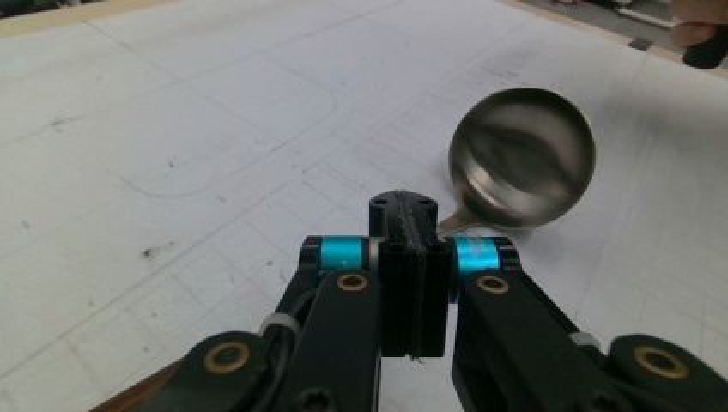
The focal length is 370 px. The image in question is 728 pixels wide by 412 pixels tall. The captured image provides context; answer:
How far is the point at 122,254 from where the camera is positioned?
0.520 ft

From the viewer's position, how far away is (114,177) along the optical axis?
0.618 ft

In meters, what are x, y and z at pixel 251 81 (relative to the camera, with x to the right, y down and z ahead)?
(-0.081, -0.090, 0.268)

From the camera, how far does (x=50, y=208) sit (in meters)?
0.17

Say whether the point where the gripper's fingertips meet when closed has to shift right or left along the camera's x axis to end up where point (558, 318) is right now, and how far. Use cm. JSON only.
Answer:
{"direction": "right", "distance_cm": 2.3}

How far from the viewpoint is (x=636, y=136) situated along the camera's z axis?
277mm

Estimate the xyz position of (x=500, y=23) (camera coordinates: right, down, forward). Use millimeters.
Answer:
(155, -208, 421)

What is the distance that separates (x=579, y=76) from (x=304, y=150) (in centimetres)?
27.8

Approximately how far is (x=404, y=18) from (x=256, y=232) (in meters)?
0.32

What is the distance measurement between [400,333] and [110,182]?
179 millimetres

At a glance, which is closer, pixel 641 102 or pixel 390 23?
pixel 641 102

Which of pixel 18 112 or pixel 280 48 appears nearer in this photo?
pixel 18 112

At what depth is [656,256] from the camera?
0.636 feet

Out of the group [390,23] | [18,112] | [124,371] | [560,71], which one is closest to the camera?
[124,371]

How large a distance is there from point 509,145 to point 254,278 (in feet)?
0.45

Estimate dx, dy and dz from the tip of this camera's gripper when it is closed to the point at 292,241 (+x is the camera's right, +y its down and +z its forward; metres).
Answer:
(-0.043, 0.009, 0.061)

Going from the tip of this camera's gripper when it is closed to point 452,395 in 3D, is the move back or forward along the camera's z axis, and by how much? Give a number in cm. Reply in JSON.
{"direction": "forward", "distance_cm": 2.1}

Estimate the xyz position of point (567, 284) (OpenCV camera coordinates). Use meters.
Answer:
(0.096, 0.037, 0.175)

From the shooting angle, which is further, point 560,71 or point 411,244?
point 560,71

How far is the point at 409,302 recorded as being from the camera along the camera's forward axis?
74 mm

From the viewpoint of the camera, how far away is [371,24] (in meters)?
0.37

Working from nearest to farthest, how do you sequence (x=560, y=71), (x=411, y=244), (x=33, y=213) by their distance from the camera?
(x=411, y=244)
(x=33, y=213)
(x=560, y=71)

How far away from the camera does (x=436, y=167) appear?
0.22 metres

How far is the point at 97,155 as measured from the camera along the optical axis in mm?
198

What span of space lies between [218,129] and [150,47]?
126mm

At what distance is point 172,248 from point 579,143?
0.622ft

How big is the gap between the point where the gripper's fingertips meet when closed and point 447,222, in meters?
0.09
